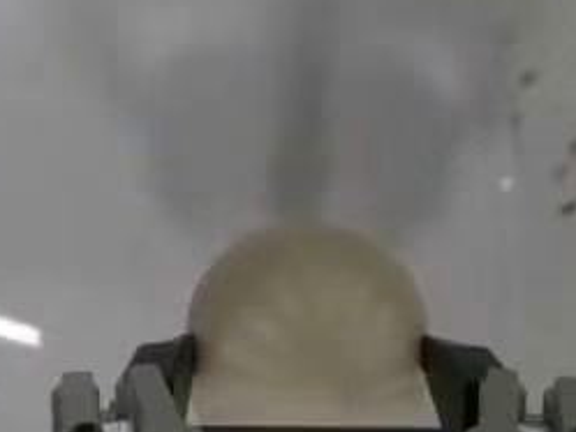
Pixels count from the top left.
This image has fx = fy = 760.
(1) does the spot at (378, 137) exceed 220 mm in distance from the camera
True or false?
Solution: true
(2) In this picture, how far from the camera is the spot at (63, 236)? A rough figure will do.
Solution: 317 mm
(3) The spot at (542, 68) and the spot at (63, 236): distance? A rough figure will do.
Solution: 228 mm
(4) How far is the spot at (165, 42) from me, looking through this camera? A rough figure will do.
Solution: 315 mm
